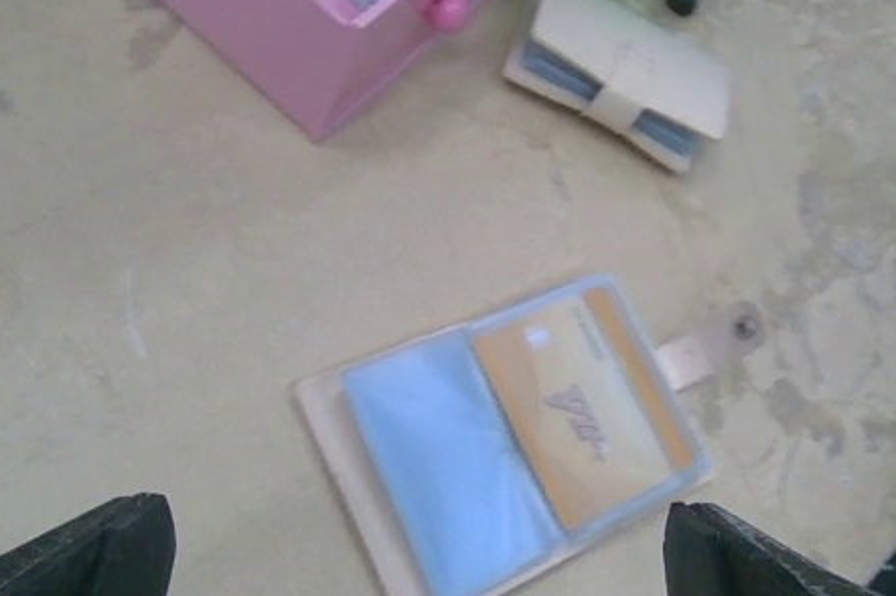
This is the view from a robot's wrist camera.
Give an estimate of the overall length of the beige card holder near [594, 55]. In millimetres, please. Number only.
105
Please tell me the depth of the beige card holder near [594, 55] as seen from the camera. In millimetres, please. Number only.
405
